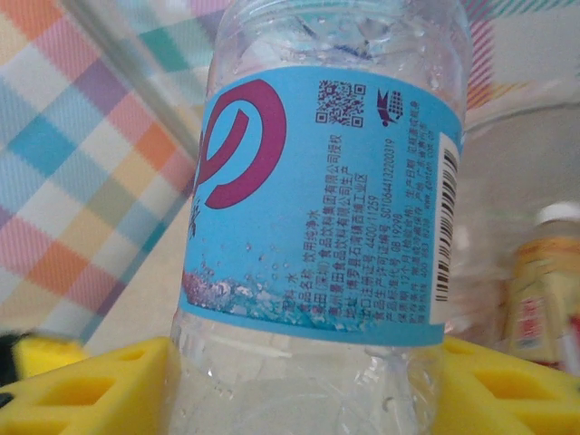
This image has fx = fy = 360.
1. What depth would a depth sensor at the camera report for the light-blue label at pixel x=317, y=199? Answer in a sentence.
That's 65mm.
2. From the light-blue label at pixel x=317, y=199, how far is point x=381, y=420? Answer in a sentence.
The distance is about 39mm.
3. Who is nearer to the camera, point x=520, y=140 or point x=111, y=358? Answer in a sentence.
Point x=111, y=358 sits closer.
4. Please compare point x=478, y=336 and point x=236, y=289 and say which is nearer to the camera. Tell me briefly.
Looks like point x=236, y=289.
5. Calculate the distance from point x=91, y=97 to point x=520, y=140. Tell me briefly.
Best guess: 763mm.
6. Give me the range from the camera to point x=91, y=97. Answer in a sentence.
Its depth is about 729mm.
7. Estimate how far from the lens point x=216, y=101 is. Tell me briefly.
Maybe 80mm.
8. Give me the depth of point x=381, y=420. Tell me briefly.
Looks like 60mm.
